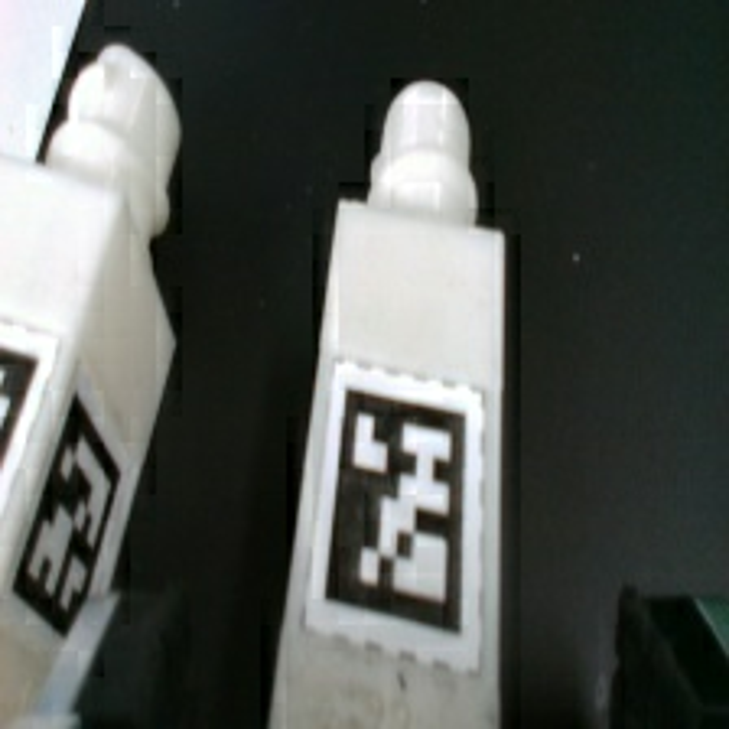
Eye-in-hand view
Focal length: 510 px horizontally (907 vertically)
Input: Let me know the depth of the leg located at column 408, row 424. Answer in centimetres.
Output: 8.3
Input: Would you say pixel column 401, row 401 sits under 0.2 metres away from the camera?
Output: Yes.
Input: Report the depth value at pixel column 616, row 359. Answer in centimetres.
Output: 12.2
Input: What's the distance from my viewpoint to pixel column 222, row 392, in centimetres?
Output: 11.8
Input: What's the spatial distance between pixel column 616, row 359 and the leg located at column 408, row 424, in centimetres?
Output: 6.5
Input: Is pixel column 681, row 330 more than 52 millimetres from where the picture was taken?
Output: Yes.
